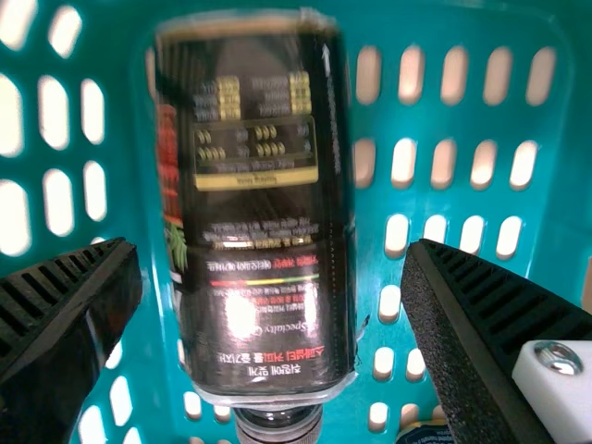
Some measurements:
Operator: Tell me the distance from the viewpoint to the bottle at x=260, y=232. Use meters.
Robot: It's roughly 0.102 meters from the lens.
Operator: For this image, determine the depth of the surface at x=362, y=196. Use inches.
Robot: 6.6 inches, roughly.
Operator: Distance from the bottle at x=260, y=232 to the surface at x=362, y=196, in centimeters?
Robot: The distance is about 7.9 centimeters.
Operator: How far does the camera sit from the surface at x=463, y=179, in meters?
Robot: That's 0.165 meters.
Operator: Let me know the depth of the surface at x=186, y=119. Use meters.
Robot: Its depth is about 0.100 meters.
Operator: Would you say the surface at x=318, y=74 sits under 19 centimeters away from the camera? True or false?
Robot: True.
